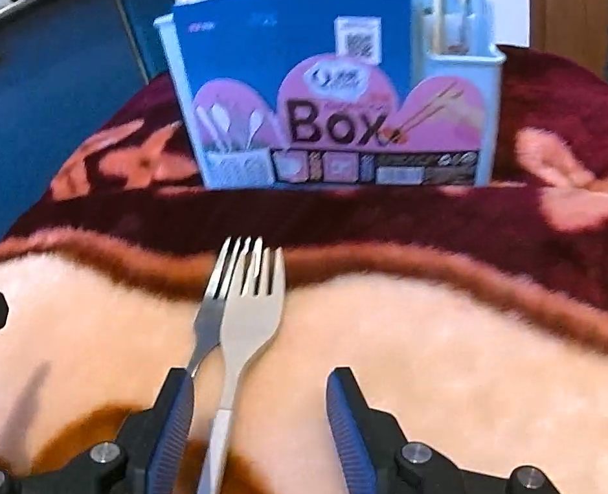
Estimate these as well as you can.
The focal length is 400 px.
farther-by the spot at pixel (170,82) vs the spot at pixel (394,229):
10.2 inches
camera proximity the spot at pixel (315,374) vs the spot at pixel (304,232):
The spot at pixel (315,374)
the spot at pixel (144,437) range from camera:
3.1 inches
